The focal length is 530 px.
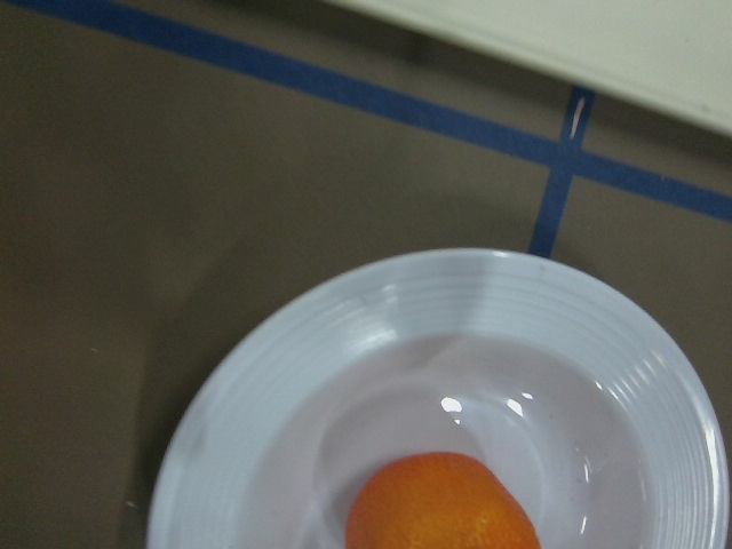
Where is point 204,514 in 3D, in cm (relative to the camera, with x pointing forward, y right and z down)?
(18.3, -5.6, 8.1)

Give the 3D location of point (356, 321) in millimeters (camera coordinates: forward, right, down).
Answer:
(176, -3, 15)

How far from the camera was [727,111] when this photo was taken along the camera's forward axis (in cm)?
21.5

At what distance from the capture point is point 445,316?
0.597 feet

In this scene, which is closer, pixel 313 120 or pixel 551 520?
pixel 313 120

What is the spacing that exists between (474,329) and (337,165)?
7.9 centimetres

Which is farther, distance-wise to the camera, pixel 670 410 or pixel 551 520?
pixel 551 520

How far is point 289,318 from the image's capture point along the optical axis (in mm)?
169

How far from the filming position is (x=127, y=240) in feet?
0.637

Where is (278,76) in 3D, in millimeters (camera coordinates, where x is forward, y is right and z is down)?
(194, -32, -74)

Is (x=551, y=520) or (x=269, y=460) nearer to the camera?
(x=269, y=460)

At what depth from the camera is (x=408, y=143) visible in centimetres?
20.4

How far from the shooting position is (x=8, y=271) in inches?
7.47

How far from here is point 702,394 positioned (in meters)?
0.198

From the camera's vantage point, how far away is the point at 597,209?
219 millimetres

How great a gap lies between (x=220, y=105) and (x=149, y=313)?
0.266ft

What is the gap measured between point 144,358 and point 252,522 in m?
0.072

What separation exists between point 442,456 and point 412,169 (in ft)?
0.363

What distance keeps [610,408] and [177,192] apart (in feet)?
0.593

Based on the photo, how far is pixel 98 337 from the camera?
197mm

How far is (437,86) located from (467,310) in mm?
87
